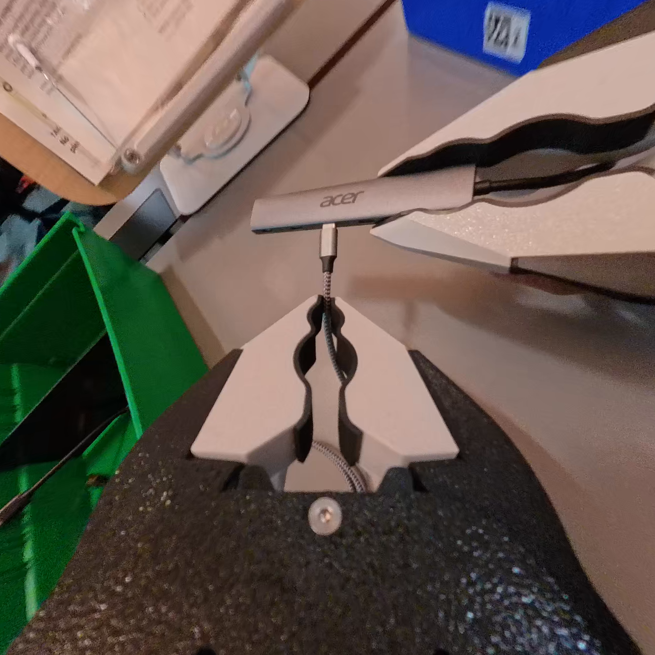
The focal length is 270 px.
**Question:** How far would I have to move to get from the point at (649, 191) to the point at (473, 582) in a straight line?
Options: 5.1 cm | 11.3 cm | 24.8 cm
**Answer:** 11.3 cm

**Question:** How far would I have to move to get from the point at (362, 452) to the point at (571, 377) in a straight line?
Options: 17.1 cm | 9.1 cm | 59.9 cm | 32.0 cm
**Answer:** 17.1 cm

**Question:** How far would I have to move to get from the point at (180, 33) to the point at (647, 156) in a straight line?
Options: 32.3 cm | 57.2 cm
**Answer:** 32.3 cm

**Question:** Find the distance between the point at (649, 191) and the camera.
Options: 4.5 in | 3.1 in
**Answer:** 3.1 in

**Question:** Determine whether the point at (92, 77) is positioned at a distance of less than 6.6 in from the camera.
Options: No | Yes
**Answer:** No

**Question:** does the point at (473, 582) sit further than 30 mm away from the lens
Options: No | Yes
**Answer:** Yes

